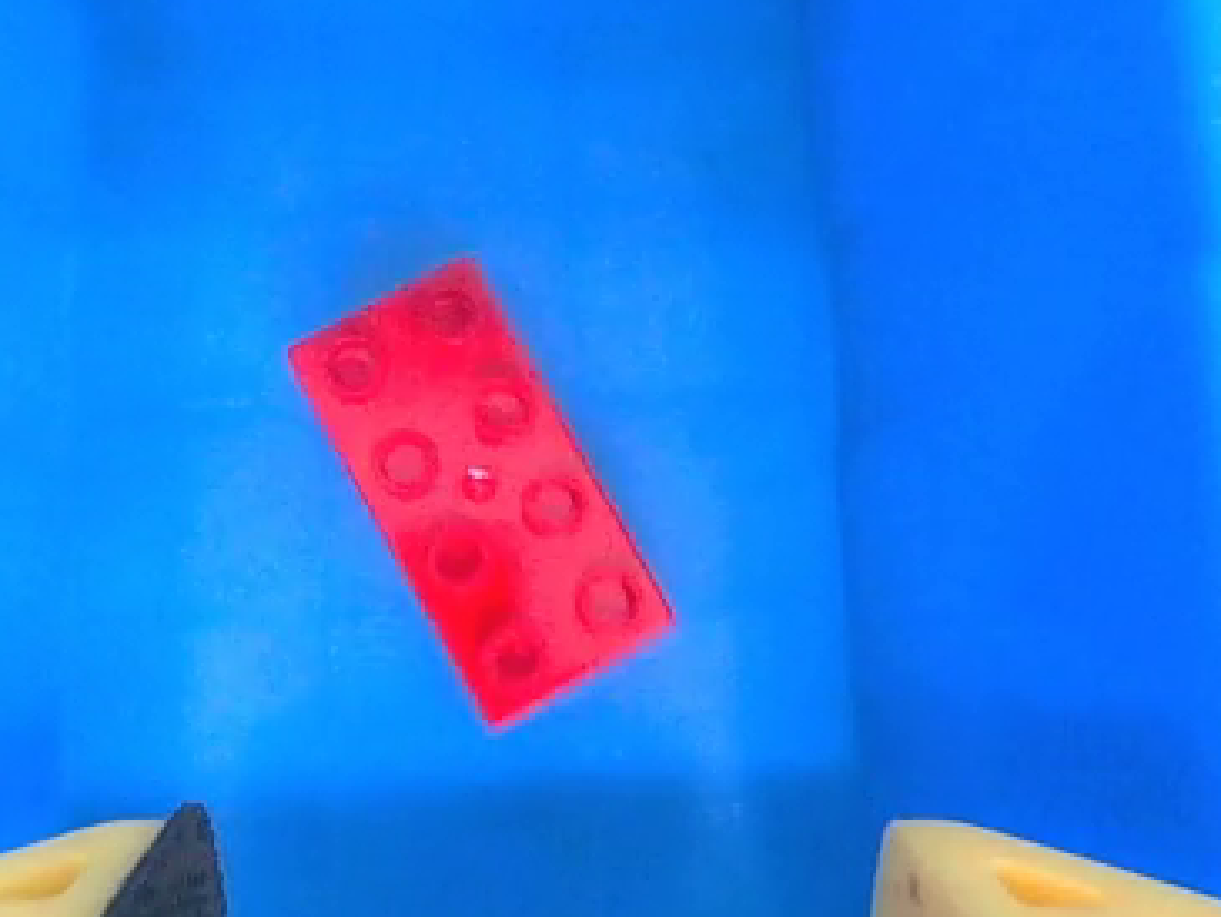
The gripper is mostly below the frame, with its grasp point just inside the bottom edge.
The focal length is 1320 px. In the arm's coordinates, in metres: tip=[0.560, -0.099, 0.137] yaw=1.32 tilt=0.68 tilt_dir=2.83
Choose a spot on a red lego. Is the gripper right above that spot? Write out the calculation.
Red lego: at (526, 573)
Spot straight below the gripper: (500, 793)
Offset right in the picture ≈ 0.003 m
Offset up in the picture ≈ 0.033 m
Picture right, in the arm's axes = (cos(yaw), sin(yaw)) = (cos(1.32), sin(1.32)) = (0.248, 0.969)
Picture up, in the arm's axes = (-sin(yaw), cos(yaw)) = (-0.969, 0.248)
Move = offset right × picture right + offset up × picture up = 0.003 × (0.248, 0.969) + 0.033 × (-0.969, 0.248) = (-0.031, 0.011) m
Goal = tip + move = (0.560, -0.099) + (-0.031, 0.011) = (0.529, -0.088) m
Distance to move = √((-0.031)² + 0.011²) = 0.033 m
Lined up (within 0.02 m)? 0.033 ≥ 0.02, so no
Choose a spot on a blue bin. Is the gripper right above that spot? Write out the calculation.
Blue bin: at (965, 55)
Spot straight below the gripper: (500, 793)
Offset right in the picture ≈ 0.055 m
Offset up in the picture ≈ 0.092 m
Picture right, in the arm's axes = (cos(yaw), sin(yaw)) = (cos(1.32), sin(1.32)) = (0.248, 0.969)
Picture up, in the arm's axes = (-sin(yaw), cos(yaw)) = (-0.969, 0.248)
Move = offset right × picture right + offset up × picture up = 0.055 × (0.248, 0.969) + 0.092 × (-0.969, 0.248) = (-0.076, 0.076) m
Goal = tip + move = (0.560, -0.099) + (-0.076, 0.076) = (0.484, -0.023) m
Distance to move = √((-0.076)² + 0.076²) = 0.107 m
Lined up (within 0.02 m)? 0.107 ≥ 0.02, so no
